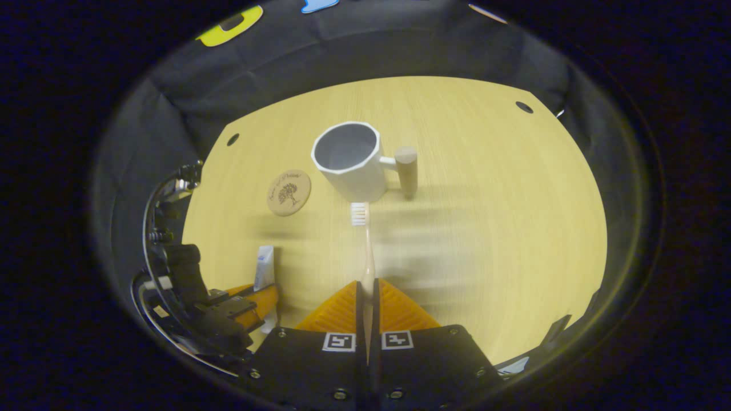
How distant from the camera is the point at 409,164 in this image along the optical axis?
157 mm

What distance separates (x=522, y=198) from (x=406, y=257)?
0.208 meters

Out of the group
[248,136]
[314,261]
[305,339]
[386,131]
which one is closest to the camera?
[305,339]

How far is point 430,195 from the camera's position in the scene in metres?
0.236

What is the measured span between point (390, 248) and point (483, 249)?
122 millimetres

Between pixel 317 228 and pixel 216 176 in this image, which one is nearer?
pixel 317 228

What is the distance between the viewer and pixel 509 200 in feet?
0.683

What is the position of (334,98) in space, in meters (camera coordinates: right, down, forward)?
(-0.080, -0.313, 0.370)

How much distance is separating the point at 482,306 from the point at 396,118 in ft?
1.222

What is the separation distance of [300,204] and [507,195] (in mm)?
313

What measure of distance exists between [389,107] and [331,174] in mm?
264

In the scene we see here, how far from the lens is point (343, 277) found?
217 mm

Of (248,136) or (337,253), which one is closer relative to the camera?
(337,253)

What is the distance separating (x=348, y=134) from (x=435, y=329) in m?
0.228

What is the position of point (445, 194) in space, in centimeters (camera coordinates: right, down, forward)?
(10.8, -2.3, 23.2)

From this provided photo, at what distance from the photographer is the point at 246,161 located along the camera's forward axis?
1.122 ft

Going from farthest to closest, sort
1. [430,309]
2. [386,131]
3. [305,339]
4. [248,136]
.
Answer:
[248,136], [386,131], [430,309], [305,339]

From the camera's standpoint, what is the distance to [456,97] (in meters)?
0.306

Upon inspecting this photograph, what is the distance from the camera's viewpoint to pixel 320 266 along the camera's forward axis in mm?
227

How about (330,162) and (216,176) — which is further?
(216,176)

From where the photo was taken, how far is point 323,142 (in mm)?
199

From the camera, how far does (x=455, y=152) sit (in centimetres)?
25.3

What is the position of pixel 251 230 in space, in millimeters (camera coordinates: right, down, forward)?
(-197, 39, 268)
